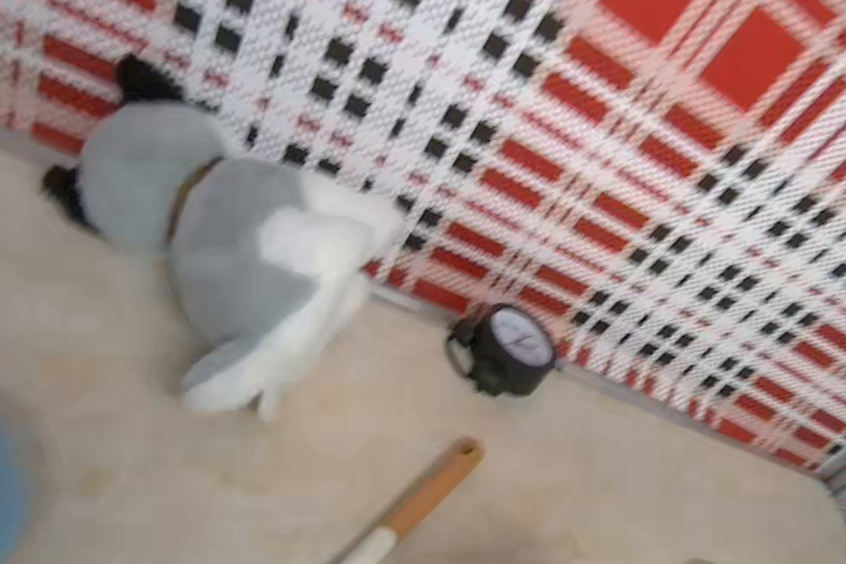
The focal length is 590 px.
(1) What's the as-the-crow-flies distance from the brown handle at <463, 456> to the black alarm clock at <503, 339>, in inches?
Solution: Straight line: 5.6 in.
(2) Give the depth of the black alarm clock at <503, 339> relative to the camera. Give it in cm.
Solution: Somewhere near 58.4 cm.
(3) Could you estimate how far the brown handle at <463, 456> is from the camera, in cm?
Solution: Around 47.5 cm.
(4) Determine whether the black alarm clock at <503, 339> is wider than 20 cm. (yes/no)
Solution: no
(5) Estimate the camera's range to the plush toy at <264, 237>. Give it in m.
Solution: The plush toy at <264, 237> sits about 0.372 m away.
